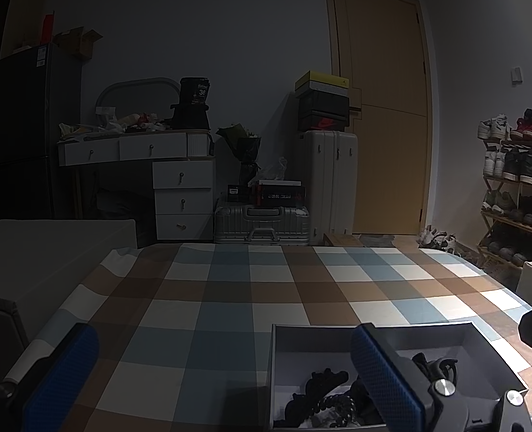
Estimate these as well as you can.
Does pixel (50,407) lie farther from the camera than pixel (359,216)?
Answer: No
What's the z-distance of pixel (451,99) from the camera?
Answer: 6.4 ft
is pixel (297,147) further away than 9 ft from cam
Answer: No
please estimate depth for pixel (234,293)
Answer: 1.2 ft
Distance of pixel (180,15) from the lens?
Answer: 5.8 ft
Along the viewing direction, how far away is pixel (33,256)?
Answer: 1.1 ft
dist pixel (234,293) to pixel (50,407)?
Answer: 1.1 ft
